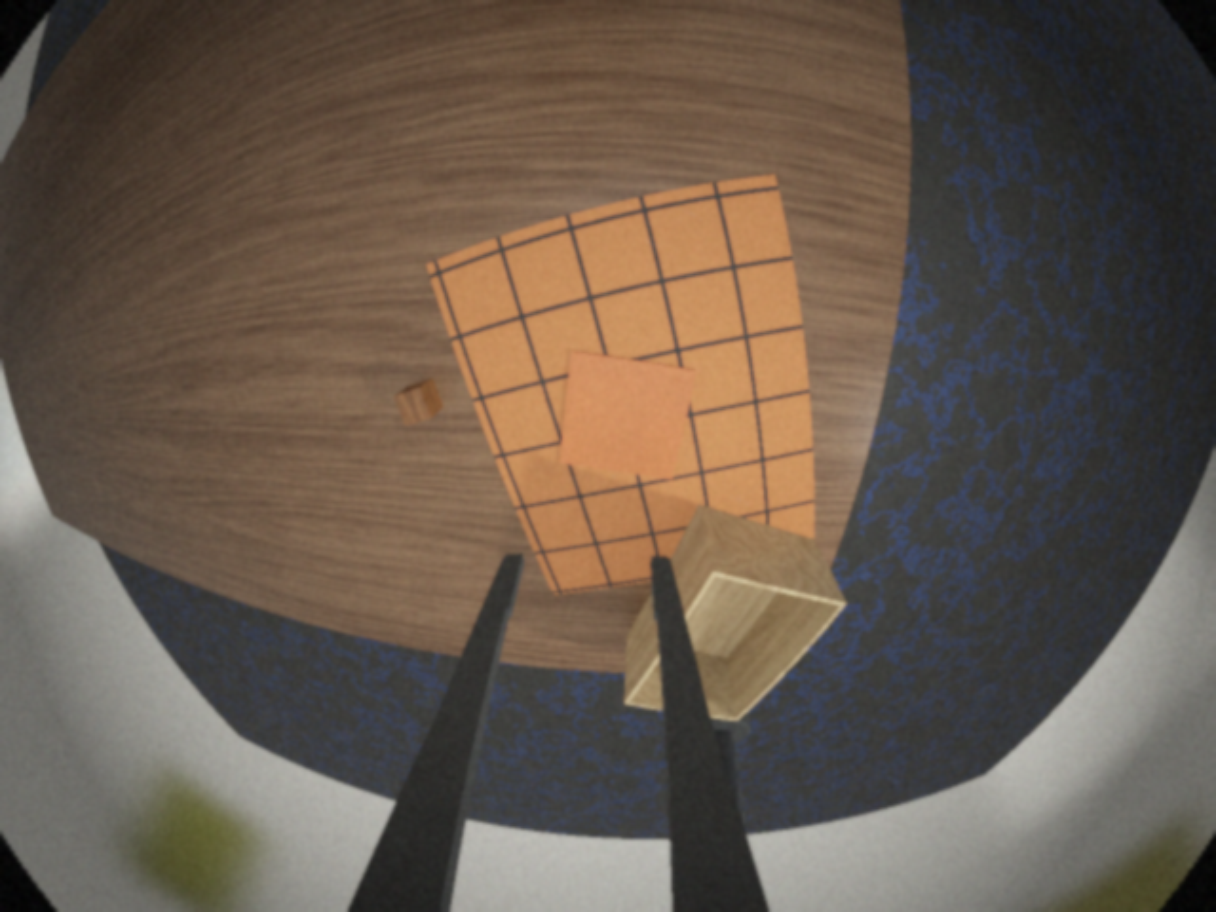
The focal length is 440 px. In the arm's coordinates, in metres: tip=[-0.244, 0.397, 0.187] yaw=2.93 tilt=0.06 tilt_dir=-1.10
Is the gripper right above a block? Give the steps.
Block: at (418, 401)
Going straight down, the gripper lands at: (614, 379)
Error right in the image ≈ -0.143 m
Error up in the image ≈ -0.009 m
Image right, in the arm's axes = (cos(yaw), sin(yaw)) = (cos(2.93), sin(2.93)) = (-0.978, 0.210)
Image up, in the arm's axes = (-sin(yaw), cos(yaw)) = (-0.210, -0.978)
Move = error right * image right + error up * image up = -0.143 * (-0.978, 0.210) + (-0.009) * (-0.210, -0.978) = (0.142, -0.021) m
New position = tip + move = (-0.244, 0.397) + (0.142, -0.021) = (-0.102, 0.376) m
Length of the move = sqrt(0.142^2 + (-0.021)^2) = 0.144 m
Lined up (within 0.02 m)? 0.144 >= 0.02, so no
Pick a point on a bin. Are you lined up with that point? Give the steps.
Bin: at (738, 614)
Going straight down, the gripper lands at: (614, 379)
Error right in the image ≈ 0.126 m
Error up in the image ≈ -0.236 m
Image right, in the arm's axes = (cos(yaw), sin(yaw)) = (cos(2.93), sin(2.93)) = (-0.978, 0.210)
Image up, in the arm's axes = (-sin(yaw), cos(yaw)) = (-0.210, -0.978)
Move = error right * image right + error up * image up = 0.126 * (-0.978, 0.210) + (-0.236) * (-0.210, -0.978) = (-0.074, 0.257) m
New position = tip + move = (-0.244, 0.397) + (-0.074, 0.257) = (-0.318, 0.654) m
Length of the move = sqrt((-0.074)^2 + 0.257^2) = 0.267 m
Lined up (within 0.02 m)? 0.267 >= 0.02, so no
